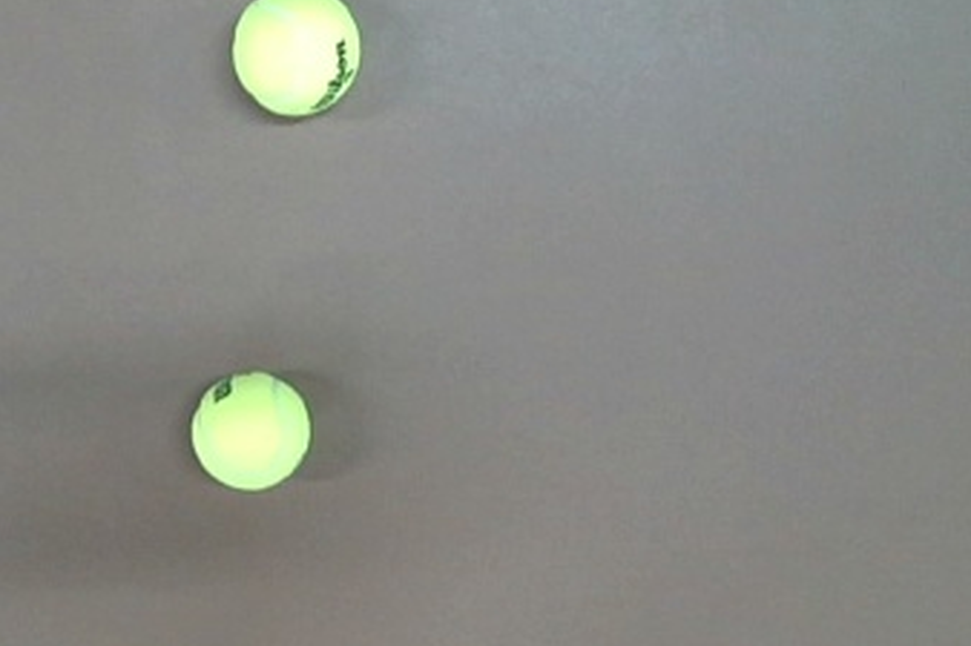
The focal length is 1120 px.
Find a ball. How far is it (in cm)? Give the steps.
Position in the image: (294, 35)
Endpoints: (234, 50), (357, 50)
Size in pixels = 357 - 234 = 123 px
Physical size ≈ 6.5 cm
Depth = focal length × physical size / size in pixels = 1120 × 6.5 / 123 = 59.2 cm
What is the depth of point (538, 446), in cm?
66.8
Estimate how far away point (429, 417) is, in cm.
66.8
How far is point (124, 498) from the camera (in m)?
0.69
